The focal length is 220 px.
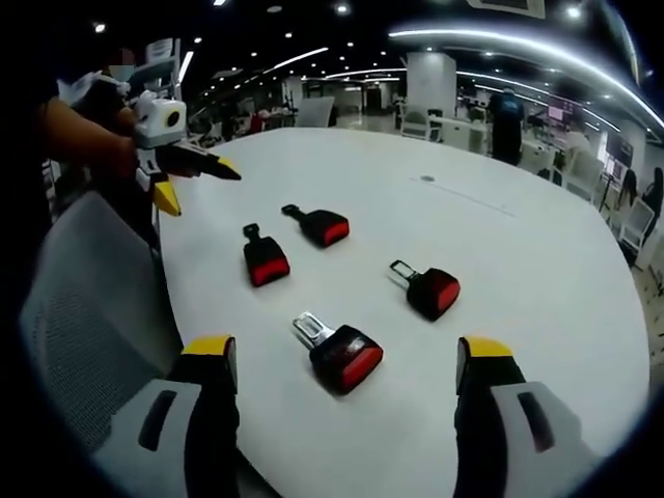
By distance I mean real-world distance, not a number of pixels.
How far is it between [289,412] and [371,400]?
0.071 metres

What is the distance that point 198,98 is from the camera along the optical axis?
427.2cm

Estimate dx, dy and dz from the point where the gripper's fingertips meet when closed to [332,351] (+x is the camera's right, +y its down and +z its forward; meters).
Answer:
(-0.009, 0.025, 0.042)

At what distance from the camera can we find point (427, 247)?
1.022 feet

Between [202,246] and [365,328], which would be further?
[202,246]

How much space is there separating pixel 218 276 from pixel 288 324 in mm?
144

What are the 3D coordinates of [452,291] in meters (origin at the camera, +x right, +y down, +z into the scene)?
(0.123, 0.048, 0.212)

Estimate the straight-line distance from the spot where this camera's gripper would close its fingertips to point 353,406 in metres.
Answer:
0.078

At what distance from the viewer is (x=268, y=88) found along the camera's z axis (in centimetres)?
512.3

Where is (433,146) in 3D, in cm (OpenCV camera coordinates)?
(44.1, -46.7, 88.7)

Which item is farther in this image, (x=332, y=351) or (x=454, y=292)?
(x=454, y=292)

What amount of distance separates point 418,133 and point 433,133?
0.699 ft

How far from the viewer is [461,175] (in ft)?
1.863

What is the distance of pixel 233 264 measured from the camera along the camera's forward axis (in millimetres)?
308

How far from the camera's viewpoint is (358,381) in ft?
0.523

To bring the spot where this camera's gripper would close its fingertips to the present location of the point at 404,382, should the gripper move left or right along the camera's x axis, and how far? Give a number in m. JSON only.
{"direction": "right", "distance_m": 0.054}

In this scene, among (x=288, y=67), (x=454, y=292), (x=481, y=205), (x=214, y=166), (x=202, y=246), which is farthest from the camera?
(x=288, y=67)

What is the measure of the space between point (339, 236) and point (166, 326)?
0.941 feet

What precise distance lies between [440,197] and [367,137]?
2.565 feet

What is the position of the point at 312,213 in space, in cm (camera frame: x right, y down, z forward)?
(-4.4, -5.6, 36.3)

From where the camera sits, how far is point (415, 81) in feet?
12.502

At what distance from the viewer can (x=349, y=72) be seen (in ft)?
16.154

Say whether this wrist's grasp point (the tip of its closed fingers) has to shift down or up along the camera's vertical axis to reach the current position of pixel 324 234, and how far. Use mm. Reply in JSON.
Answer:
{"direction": "up", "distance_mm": 78}

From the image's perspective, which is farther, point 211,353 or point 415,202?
point 415,202

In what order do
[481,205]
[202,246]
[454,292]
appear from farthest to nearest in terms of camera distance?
[481,205] > [202,246] > [454,292]

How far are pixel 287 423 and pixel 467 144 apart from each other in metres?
3.320

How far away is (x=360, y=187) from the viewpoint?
0.504 m
